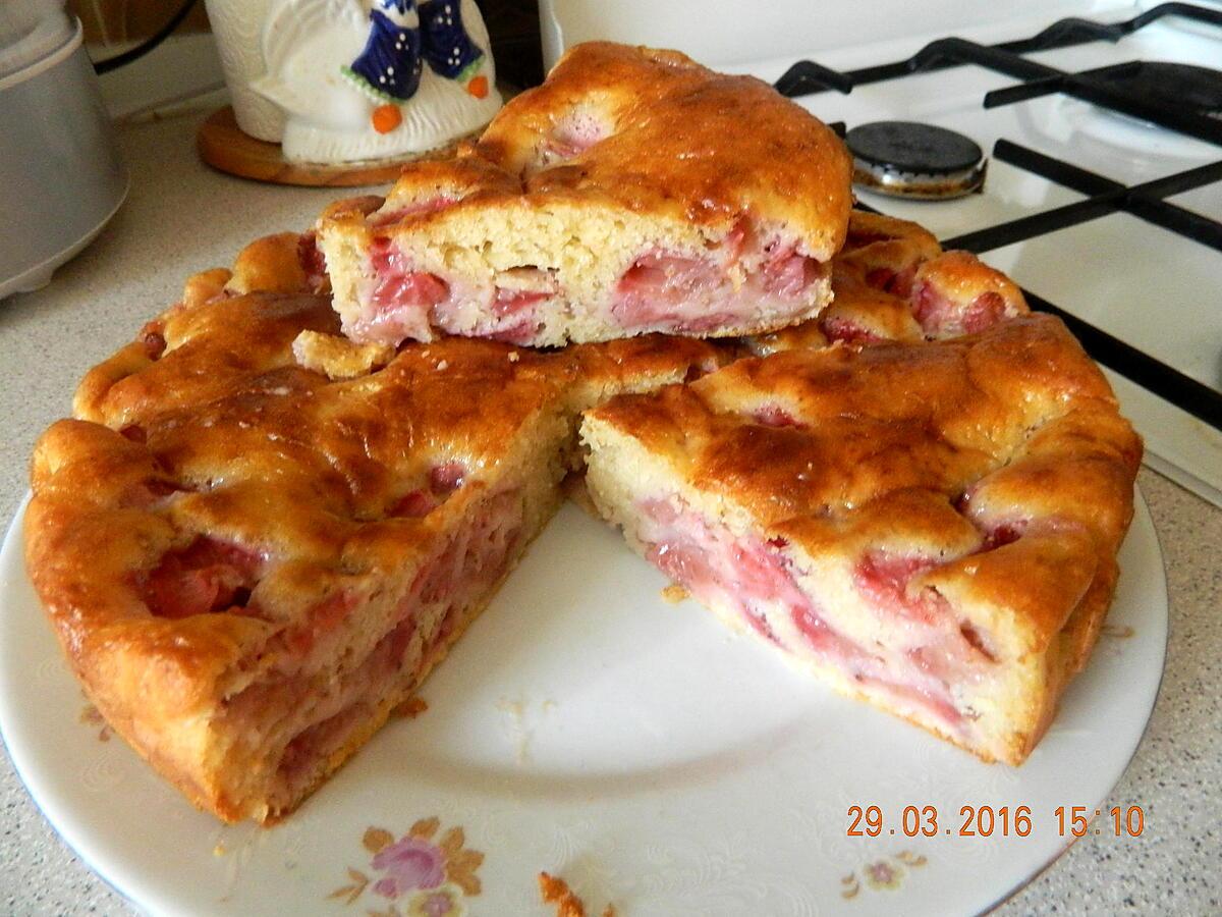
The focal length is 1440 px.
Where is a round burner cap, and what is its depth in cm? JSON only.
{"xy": [915, 159], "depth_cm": 66.0}
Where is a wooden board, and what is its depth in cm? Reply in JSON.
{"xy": [283, 171], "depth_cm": 72.3}
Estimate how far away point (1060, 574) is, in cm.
43.0
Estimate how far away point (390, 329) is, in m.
0.538
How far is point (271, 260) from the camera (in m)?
0.572
